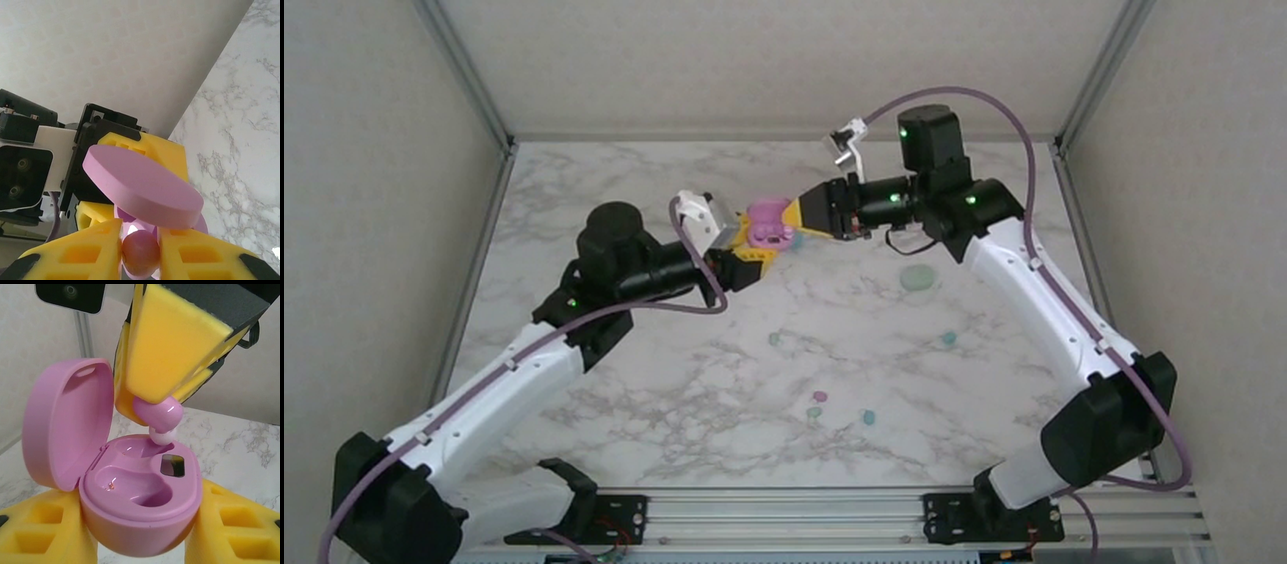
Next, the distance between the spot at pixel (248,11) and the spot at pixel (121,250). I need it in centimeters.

69.8 centimetres.

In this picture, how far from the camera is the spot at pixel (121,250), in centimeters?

8.8 centimetres.

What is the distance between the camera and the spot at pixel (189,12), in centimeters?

63.2 centimetres.

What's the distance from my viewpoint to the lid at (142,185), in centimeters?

8.1 centimetres.

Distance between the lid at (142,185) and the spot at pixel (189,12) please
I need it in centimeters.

67.6 centimetres.

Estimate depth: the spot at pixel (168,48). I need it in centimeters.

66.6 centimetres.

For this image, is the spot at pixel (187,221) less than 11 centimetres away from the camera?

Yes.

